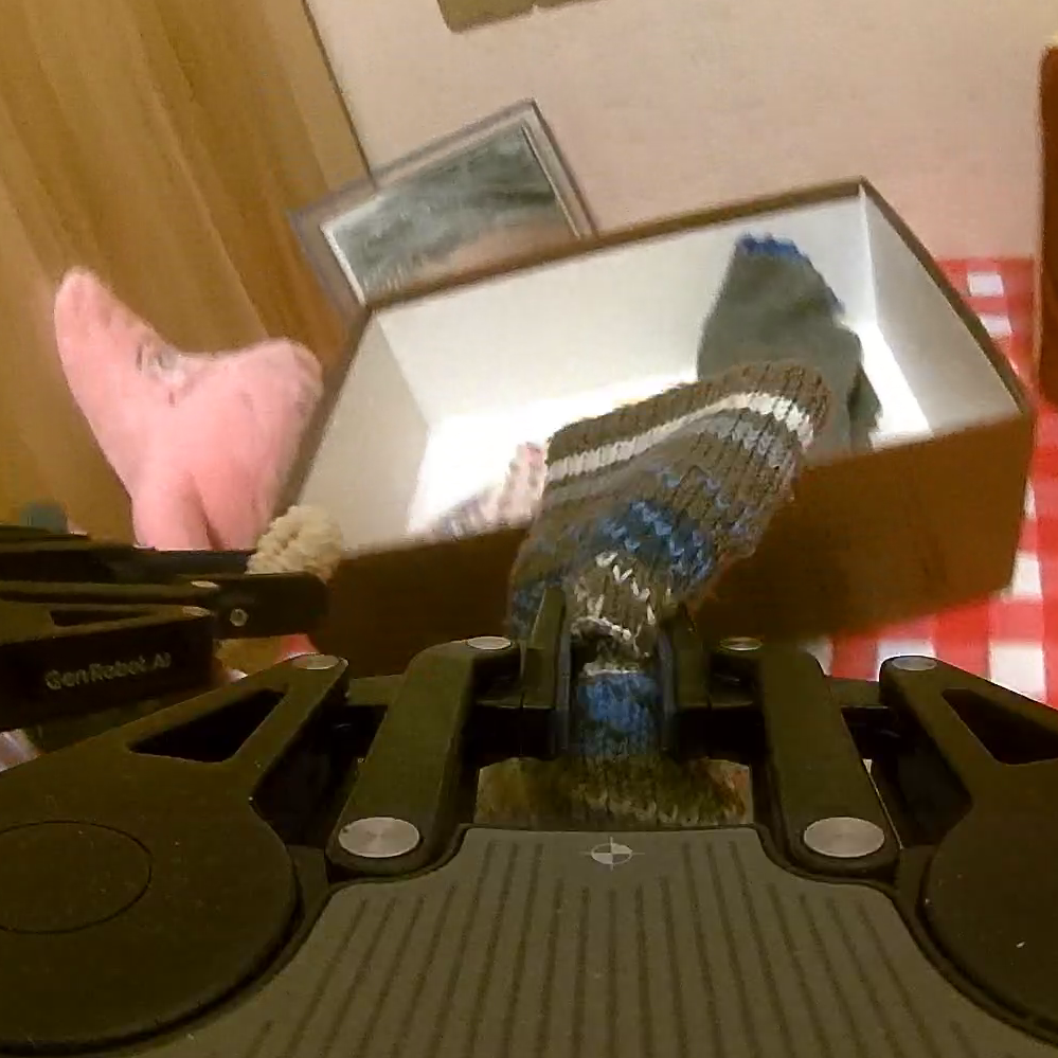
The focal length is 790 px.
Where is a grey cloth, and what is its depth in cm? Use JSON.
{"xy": [773, 310], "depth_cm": 48.9}
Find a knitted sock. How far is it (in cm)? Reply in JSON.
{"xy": [662, 491], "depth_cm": 13.6}
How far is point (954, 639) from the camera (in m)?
0.342
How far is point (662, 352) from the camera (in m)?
0.544
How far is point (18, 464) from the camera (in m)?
0.409
